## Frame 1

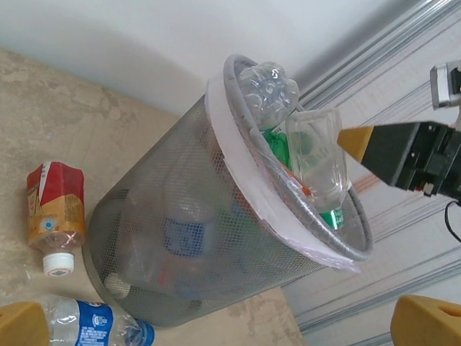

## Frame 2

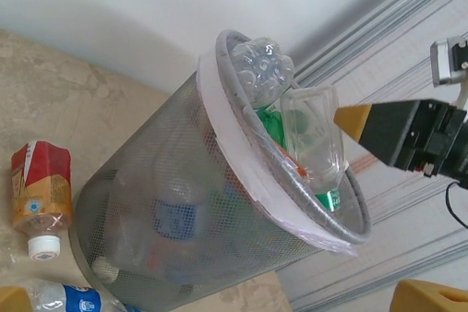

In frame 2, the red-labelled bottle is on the left.
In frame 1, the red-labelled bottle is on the left.
